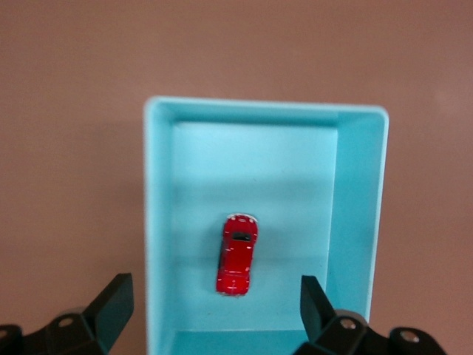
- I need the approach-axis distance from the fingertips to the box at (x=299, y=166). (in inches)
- The box at (x=299, y=166): 9.1 inches.
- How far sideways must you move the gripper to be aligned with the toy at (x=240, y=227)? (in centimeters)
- Should be 1.6 centimeters right.
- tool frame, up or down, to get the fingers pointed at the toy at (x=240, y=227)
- It's down.
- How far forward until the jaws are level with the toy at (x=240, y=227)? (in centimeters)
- 20.4 centimeters.
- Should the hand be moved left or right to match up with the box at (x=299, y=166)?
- Going by the photo, right.
